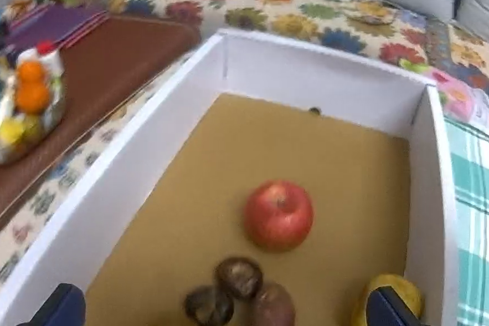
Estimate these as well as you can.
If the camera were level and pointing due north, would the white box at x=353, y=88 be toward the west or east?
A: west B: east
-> B
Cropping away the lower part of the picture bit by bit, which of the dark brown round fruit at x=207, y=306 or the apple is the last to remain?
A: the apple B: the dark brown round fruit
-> A
